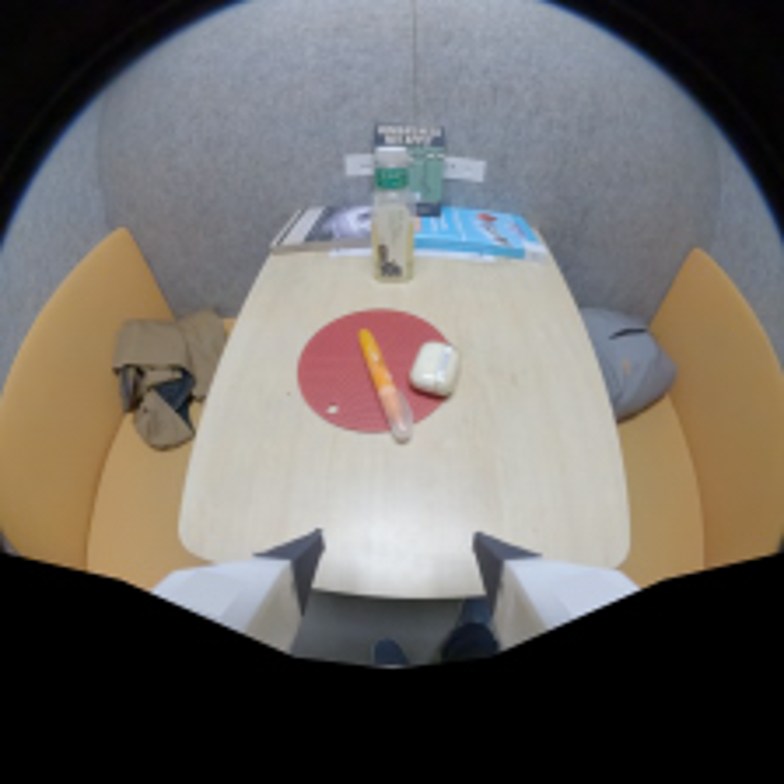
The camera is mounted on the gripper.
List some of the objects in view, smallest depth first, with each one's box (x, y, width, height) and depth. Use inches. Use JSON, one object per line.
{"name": "orange marker", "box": [357, 329, 56, 112], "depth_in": 10.8}
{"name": "white earbud case", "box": [410, 343, 48, 53], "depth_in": 11.6}
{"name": "red round placemat", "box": [298, 308, 150, 126], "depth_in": 12.6}
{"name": "clear plastic bottle", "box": [371, 147, 42, 137], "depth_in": 13.4}
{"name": "blue book", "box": [416, 206, 126, 53], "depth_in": 19.8}
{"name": "grey bag", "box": [581, 308, 95, 112], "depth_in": 19.9}

